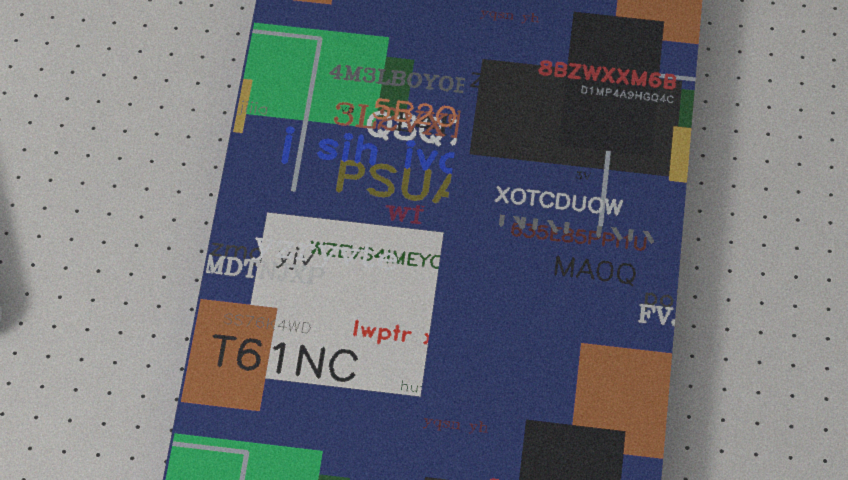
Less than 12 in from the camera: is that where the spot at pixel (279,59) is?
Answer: No.
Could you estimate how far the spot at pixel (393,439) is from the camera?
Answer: 26.4 in.
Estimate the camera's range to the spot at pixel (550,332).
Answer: 27.1 in.
